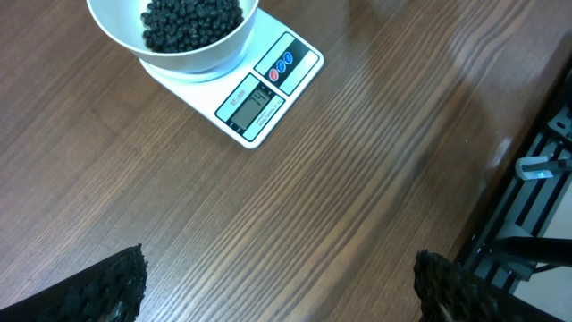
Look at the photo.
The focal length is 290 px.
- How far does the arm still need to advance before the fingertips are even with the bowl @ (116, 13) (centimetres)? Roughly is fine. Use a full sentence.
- Looking down the gripper's axis, the fingertips are behind the bowl @ (116, 13) by 26 centimetres.
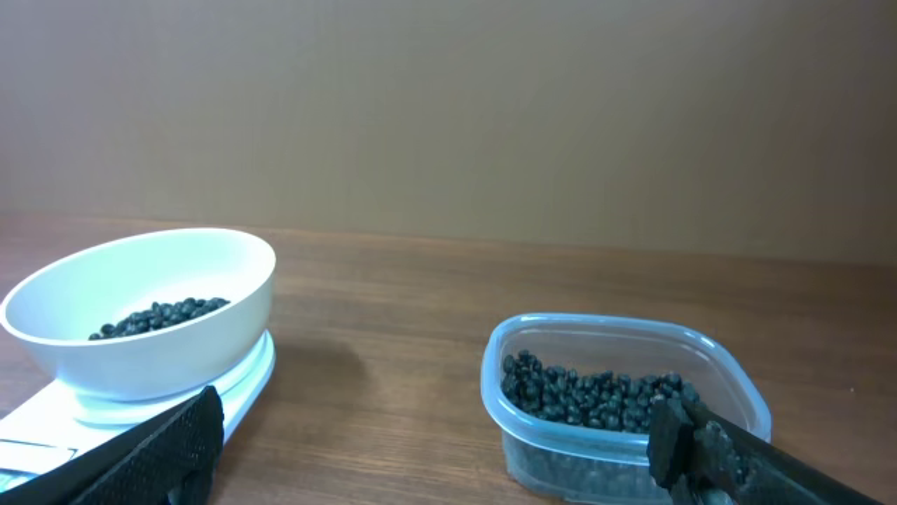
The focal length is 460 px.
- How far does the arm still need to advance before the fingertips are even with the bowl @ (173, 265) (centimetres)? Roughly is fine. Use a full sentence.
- Looking down the gripper's axis, the fingertips are behind the bowl @ (173, 265) by 28 centimetres.
